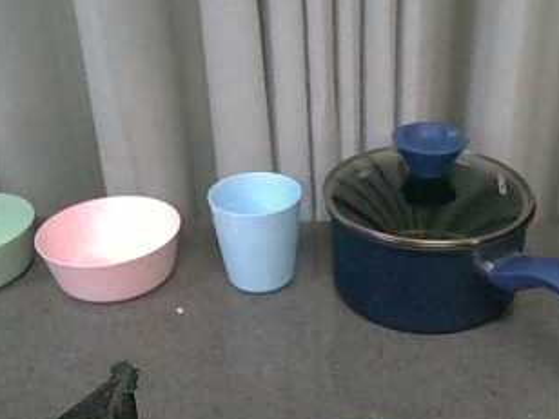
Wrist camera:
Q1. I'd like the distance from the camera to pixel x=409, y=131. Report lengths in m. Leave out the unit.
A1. 0.592

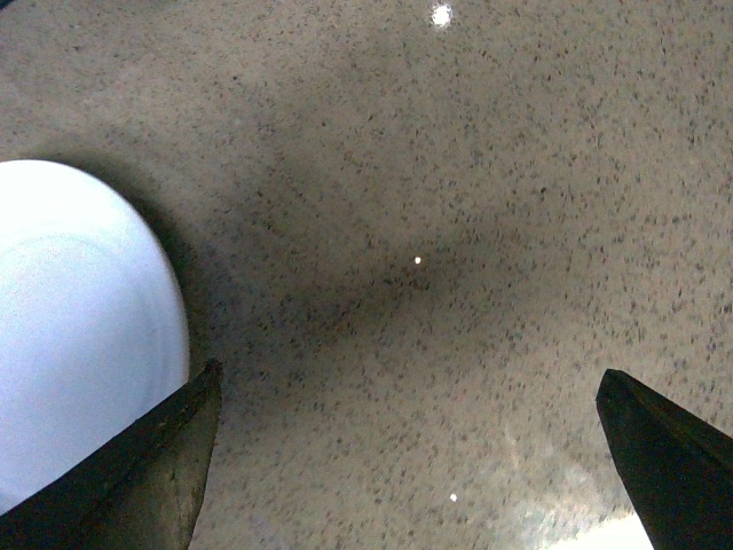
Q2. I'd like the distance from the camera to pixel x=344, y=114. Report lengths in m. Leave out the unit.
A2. 0.244

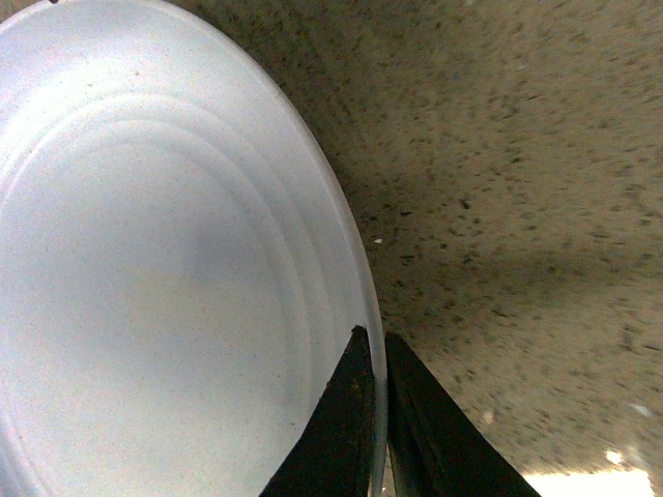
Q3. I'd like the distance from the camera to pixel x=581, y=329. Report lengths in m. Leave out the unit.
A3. 0.118

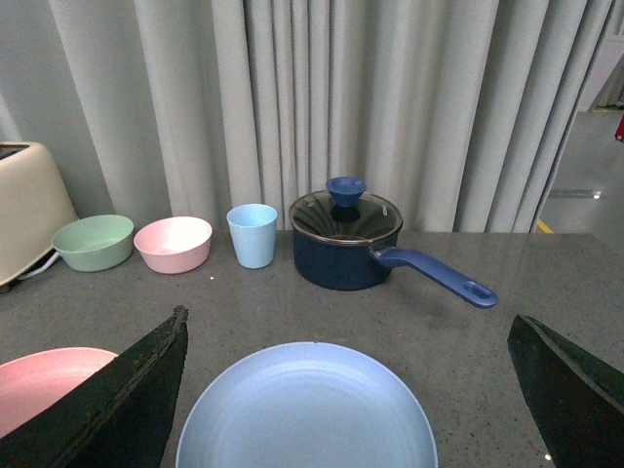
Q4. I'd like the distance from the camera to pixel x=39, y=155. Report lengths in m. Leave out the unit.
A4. 0.609

